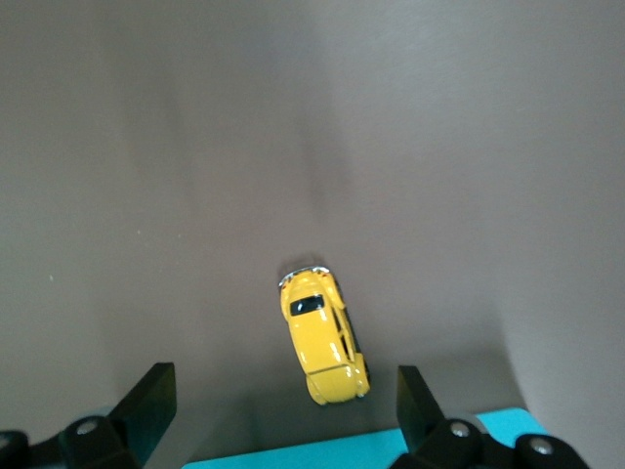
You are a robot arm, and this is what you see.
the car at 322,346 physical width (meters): 0.045
